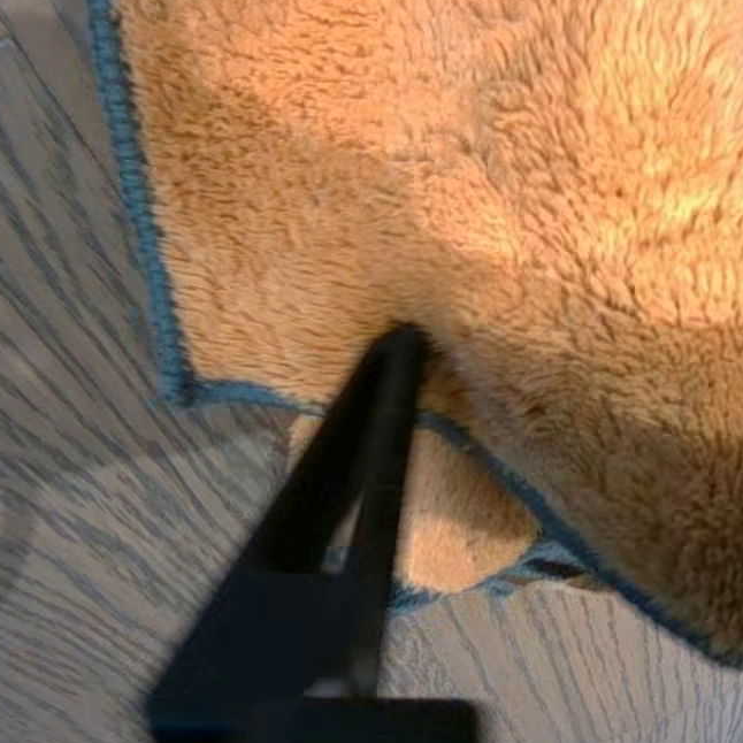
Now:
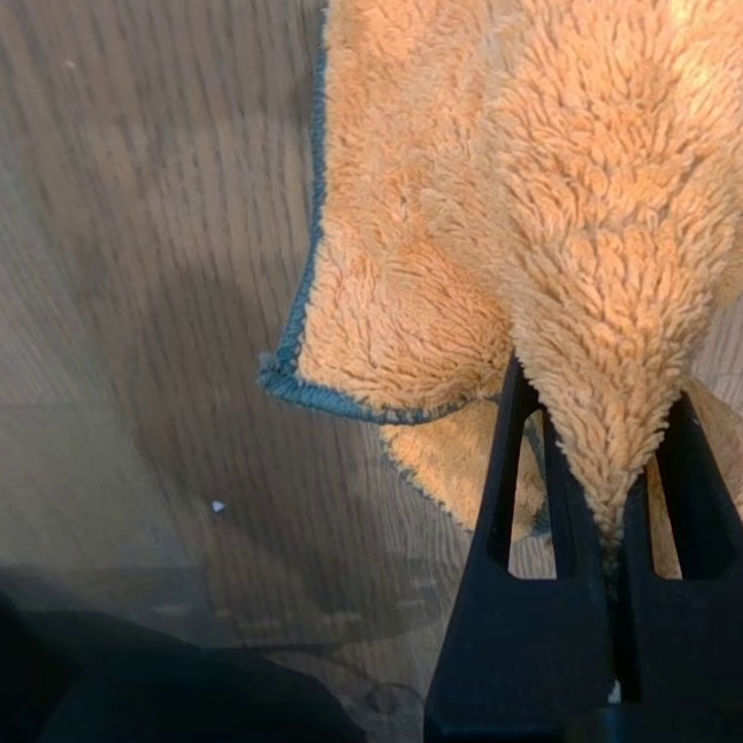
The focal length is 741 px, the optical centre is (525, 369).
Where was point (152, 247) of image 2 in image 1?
out of view
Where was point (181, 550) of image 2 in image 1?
out of view
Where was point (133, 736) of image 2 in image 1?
out of view
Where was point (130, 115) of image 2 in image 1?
out of view
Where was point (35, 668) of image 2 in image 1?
out of view
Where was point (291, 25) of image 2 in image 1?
out of view
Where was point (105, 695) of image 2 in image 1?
out of view
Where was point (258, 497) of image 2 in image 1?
out of view
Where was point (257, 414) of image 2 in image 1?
out of view
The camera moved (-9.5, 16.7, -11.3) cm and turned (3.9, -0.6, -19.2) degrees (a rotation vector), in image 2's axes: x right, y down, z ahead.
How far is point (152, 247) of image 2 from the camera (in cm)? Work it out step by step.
Match in image 1: out of view, so can't triangulate
Depth ~ 34.0 cm
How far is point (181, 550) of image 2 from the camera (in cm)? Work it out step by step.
Match in image 1: out of view, so can't triangulate
Depth ~ 46.3 cm
